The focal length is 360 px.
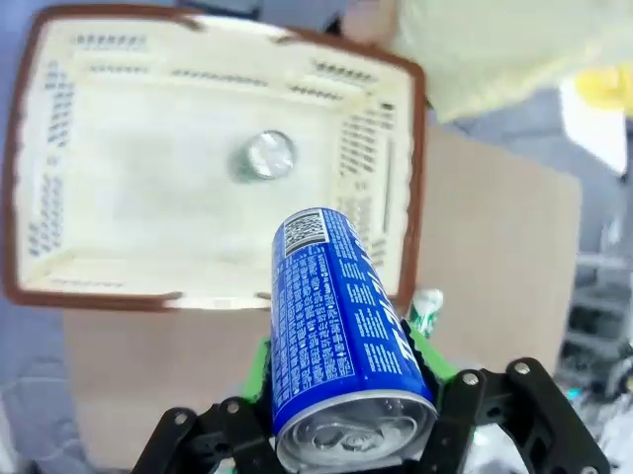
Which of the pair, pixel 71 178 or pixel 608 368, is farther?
pixel 608 368

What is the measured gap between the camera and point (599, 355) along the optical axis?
7.006ft

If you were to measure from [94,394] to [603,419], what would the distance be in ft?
9.991

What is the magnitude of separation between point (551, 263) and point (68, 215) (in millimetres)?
1017

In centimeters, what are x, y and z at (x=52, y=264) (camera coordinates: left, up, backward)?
(29.1, -1.0, -30.7)

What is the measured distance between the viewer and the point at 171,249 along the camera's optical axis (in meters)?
0.443

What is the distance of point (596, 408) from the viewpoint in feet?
6.614

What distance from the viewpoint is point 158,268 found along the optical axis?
16.25 inches

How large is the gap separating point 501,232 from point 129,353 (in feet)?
2.385

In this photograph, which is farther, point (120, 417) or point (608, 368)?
point (608, 368)

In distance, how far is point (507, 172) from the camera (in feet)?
2.264

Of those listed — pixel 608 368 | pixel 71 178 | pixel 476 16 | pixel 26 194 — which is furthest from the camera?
pixel 608 368

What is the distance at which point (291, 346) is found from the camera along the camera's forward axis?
0.363ft

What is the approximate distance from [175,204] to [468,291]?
0.558 metres

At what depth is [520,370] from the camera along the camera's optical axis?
9.5 centimetres

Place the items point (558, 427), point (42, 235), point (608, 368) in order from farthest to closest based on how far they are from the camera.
point (608, 368), point (42, 235), point (558, 427)

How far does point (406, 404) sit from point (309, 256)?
74 millimetres

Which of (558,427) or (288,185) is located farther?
(288,185)

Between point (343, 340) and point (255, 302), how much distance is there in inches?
8.30

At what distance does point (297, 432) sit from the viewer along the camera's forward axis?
9.1 centimetres

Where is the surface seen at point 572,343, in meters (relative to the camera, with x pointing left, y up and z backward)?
(-2.050, -0.732, -2.398)

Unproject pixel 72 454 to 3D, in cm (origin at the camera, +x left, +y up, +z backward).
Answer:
(109.8, -87.5, -110.5)

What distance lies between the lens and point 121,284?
0.925 ft
